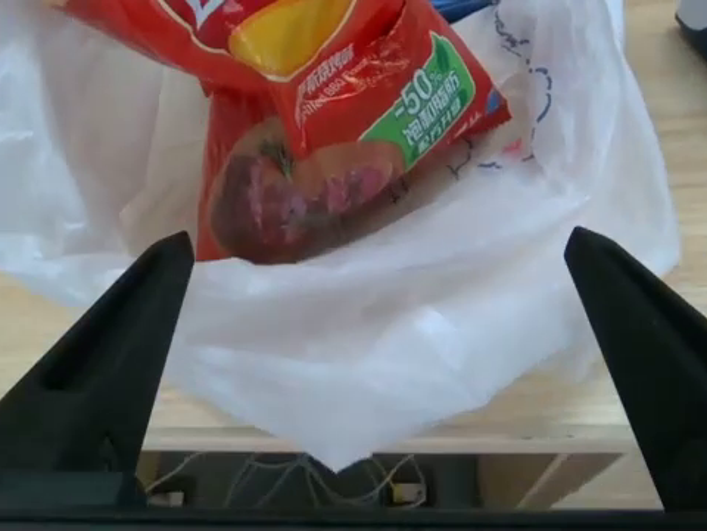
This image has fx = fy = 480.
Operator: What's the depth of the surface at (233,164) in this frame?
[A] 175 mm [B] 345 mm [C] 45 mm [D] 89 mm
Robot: [A] 175 mm
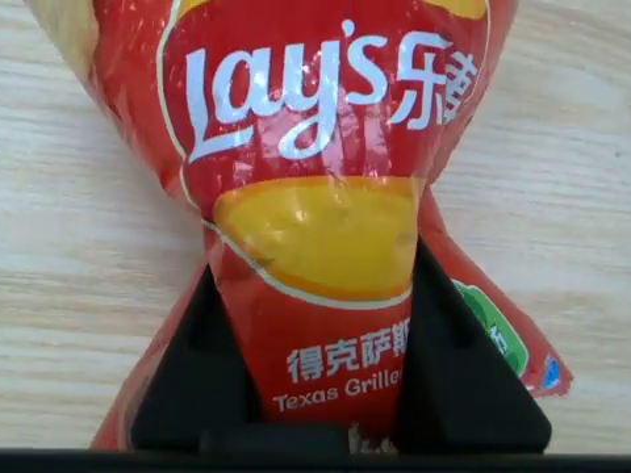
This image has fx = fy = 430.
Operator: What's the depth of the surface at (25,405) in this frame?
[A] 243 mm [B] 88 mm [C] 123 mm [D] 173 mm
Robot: [D] 173 mm
